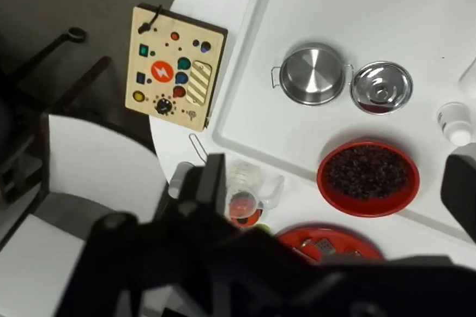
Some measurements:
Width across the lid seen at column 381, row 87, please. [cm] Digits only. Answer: 9.2
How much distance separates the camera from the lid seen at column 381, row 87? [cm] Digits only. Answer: 63.0
